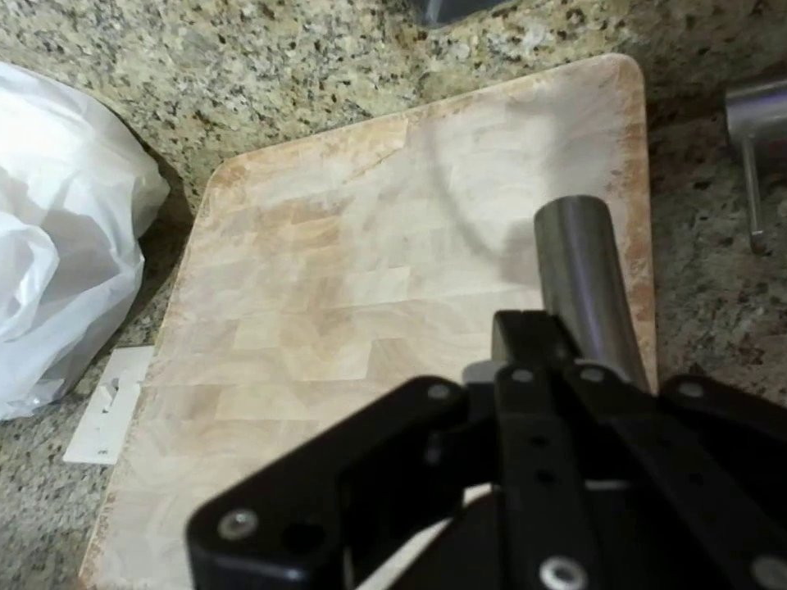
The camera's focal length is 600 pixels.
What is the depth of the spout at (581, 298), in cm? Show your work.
True span ≈ 2.3 cm
Edge pixels: (543, 307), (625, 289)
Apparent span = √((625 - 543)² + (307 - 289)²) = 84 px
Distance = focal length × true span / apparent span = 600 × 2.3 / 84 = 16.4 cm
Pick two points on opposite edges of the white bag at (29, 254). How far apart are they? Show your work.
True span ≈ 30.1 cm
Edge pixels: (29, 70), (29, 415)
Apparent span = 415 - 70 = 345 px
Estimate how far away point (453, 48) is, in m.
0.409
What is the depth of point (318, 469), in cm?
9.7
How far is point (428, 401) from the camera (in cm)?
11.6
